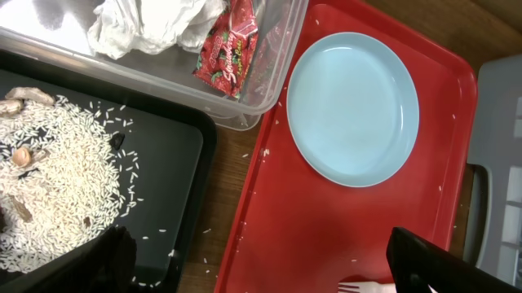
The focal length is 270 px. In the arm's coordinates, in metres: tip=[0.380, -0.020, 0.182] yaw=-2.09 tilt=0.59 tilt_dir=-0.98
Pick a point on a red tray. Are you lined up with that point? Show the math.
Red tray: at (312, 226)
Where the gripper would land: (208, 190)
Gap right in the image ~ 0.121 m
Gap up in the image ~ -0.043 m
Image right, in the arm's axes = (cos(yaw), sin(yaw)) = (cos(-2.09), sin(-2.09)) = (-0.496, -0.868)
Image up, in the arm's axes = (-sin(yaw), cos(yaw)) = (0.868, -0.496)
Move = gap right * image right + gap up * image up = 0.121 * (-0.496, -0.868) + (-0.043) * (0.868, -0.496) = (-0.097, -0.084) m
New position = tip + move = (0.380, -0.020) + (-0.097, -0.084) = (0.283, -0.104) m
Length of the move = sqrt((-0.097)**2 + (-0.084)**2) = 0.128 m
Lined up (within 0.02 m)? 0.128 >= 0.02, so no
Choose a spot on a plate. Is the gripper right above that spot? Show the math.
Plate: at (352, 109)
Where the gripper would land: (208, 190)
Gap right in the image ~ 0.175 m
Gap up in the image ~ 0.100 m
Image right, in the arm's axes = (cos(yaw), sin(yaw)) = (cos(-2.09), sin(-2.09)) = (-0.496, -0.868)
Image up, in the arm's axes = (-sin(yaw), cos(yaw)) = (0.868, -0.496)
Move = gap right * image right + gap up * image up = 0.175 * (-0.496, -0.868) + 0.100 * (0.868, -0.496) = (0.000, -0.201) m
New position = tip + move = (0.380, -0.020) + (0.000, -0.201) = (0.380, -0.221) m
Length of the move = sqrt(0.000**2 + (-0.201)**2) = 0.201 m
Lined up (within 0.02 m)? 0.201 >= 0.02, so no
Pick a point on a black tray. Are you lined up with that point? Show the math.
Black tray: at (173, 137)
Where the gripper would land: (208, 190)
Gap right in the image ~ -0.037 m
Gap up in the image ~ 0.055 m
Image right, in the arm's axes = (cos(yaw), sin(yaw)) = (cos(-2.09), sin(-2.09)) = (-0.496, -0.868)
Image up, in the arm's axes = (-sin(yaw), cos(yaw)) = (0.868, -0.496)
Move = gap right * image right + gap up * image up = -0.037 * (-0.496, -0.868) + 0.055 * (0.868, -0.496) = (0.066, 0.005) m
New position = tip + move = (0.380, -0.020) + (0.066, 0.005) = (0.446, -0.015) m
Length of the move = sqrt(0.066**2 + 0.005**2) = 0.066 m
Lined up (within 0.02 m)? 0.066 >= 0.02, so no
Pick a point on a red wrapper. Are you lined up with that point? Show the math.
Red wrapper: at (229, 45)
Where the gripper would land: (208, 190)
Gap right in the image ~ 0.015 m
Gap up in the image ~ 0.150 m
Image right, in the arm's axes = (cos(yaw), sin(yaw)) = (cos(-2.09), sin(-2.09)) = (-0.496, -0.868)
Image up, in the arm's axes = (-sin(yaw), cos(yaw)) = (0.868, -0.496)
Move = gap right * image right + gap up * image up = 0.015 * (-0.496, -0.868) + 0.150 * (0.868, -0.496) = (0.123, -0.087) m
New position = tip + move = (0.380, -0.020) + (0.123, -0.087) = (0.503, -0.107) m
Length of the move = sqrt(0.123**2 + (-0.087)**2) = 0.151 m
Lined up (within 0.02 m)? 0.151 >= 0.02, so no
